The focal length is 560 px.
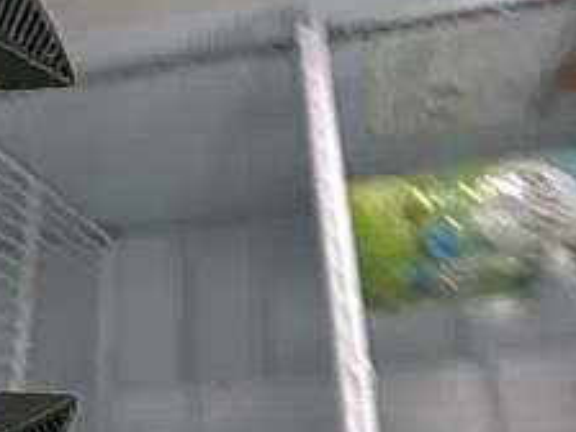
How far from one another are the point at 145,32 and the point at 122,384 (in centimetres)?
41.9

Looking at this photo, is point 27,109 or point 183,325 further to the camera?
point 183,325

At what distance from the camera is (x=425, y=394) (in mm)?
569

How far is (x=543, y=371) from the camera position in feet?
1.84

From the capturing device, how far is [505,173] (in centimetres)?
31.3

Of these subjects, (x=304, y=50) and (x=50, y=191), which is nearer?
(x=304, y=50)

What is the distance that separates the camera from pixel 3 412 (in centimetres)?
13.8

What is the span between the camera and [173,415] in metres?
0.60

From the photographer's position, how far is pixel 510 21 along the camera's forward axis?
15.46 inches

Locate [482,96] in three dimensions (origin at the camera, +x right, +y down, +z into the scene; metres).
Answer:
(0.161, -0.099, 0.473)

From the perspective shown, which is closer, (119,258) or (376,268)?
(376,268)

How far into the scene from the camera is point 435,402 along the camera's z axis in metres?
0.56

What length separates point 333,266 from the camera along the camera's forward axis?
0.28 m

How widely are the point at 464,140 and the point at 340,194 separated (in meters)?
0.28

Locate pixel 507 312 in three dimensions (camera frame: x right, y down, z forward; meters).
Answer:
(0.237, 0.105, 0.607)

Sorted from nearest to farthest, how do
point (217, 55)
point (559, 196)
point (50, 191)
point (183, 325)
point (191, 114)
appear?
point (559, 196)
point (217, 55)
point (191, 114)
point (50, 191)
point (183, 325)

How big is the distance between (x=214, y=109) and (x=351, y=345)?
0.26 metres

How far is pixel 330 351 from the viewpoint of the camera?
0.62 meters

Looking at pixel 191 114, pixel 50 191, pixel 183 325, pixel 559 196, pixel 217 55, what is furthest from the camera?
pixel 183 325

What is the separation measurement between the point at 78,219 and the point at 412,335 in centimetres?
38.7

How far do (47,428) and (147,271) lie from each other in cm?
54.3

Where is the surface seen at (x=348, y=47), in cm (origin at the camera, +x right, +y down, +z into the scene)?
(4.3, -12.0, 40.3)

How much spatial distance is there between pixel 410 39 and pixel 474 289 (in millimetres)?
200
